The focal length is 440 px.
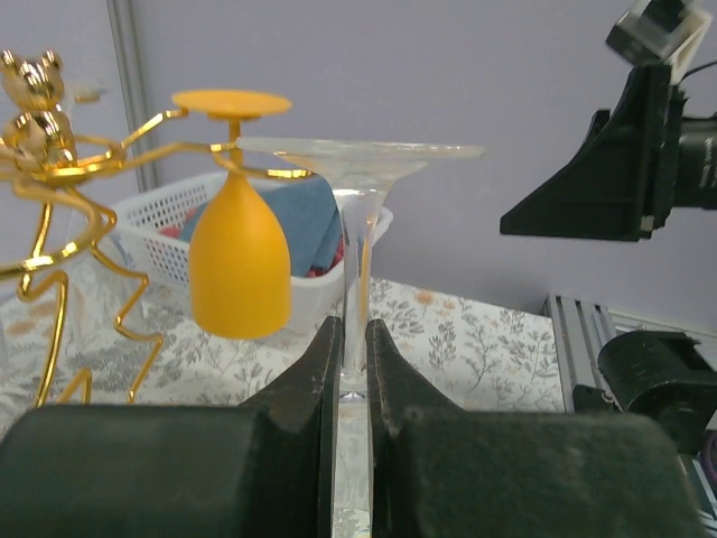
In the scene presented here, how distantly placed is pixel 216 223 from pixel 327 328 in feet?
0.680

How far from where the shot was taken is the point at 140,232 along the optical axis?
53.9 centimetres

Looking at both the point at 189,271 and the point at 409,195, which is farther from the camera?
the point at 409,195

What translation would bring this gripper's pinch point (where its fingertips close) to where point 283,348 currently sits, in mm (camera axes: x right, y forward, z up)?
(-91, 389, -71)

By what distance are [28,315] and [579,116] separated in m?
0.759

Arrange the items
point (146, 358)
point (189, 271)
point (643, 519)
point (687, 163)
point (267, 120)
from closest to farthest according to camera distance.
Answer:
point (643, 519) < point (687, 163) < point (189, 271) < point (146, 358) < point (267, 120)

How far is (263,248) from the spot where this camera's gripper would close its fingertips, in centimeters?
18.3

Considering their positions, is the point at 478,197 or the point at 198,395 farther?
the point at 478,197

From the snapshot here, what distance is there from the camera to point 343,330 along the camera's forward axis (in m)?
0.132

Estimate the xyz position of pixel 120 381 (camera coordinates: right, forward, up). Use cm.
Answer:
(-26.0, 46.6, -11.5)

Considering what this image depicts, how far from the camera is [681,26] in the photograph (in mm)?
274

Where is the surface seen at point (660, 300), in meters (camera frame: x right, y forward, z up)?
(0.460, 0.662, -0.040)

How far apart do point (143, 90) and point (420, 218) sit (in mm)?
517

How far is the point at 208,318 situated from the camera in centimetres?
32.8

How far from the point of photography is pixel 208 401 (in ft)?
1.490

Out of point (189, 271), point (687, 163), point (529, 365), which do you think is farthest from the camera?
point (529, 365)

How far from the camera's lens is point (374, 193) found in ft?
0.410

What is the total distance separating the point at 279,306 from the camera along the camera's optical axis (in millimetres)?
341

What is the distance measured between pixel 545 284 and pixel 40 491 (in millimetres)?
742

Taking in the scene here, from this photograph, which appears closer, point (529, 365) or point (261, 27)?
point (529, 365)

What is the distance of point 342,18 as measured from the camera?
0.603 meters

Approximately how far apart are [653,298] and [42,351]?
83.5cm

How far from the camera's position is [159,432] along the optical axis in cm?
3.4

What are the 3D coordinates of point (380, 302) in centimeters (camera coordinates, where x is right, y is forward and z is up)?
(2.8, 64.4, -4.0)

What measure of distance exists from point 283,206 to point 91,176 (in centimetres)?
43.7

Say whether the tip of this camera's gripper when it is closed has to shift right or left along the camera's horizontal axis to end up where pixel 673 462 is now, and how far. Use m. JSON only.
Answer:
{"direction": "right", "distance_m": 0.028}

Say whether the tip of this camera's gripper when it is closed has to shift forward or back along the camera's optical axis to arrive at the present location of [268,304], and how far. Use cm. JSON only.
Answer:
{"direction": "forward", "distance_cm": 18.2}
